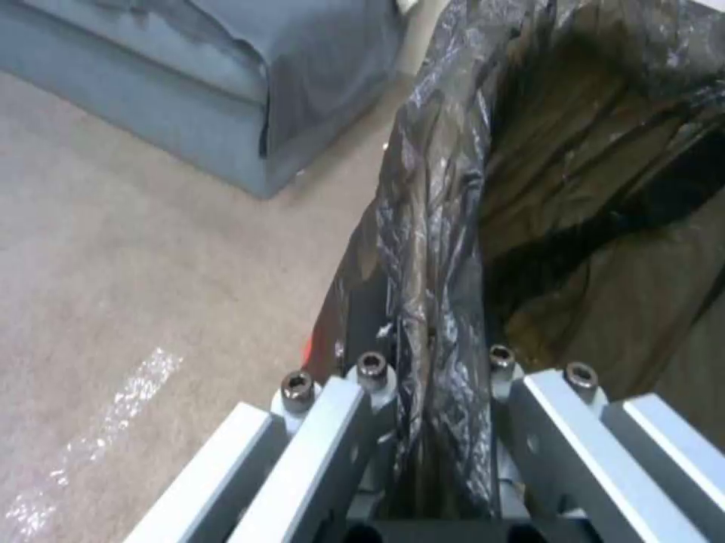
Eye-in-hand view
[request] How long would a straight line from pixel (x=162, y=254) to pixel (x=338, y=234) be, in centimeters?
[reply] 32.7 centimeters
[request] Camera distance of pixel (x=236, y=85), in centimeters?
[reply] 64.4 centimeters
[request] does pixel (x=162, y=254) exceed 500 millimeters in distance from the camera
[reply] yes
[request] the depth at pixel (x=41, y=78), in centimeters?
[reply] 93.6 centimeters
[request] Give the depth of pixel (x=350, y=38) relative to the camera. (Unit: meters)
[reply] 0.796 meters
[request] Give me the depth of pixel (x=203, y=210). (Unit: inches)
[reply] 29.6 inches
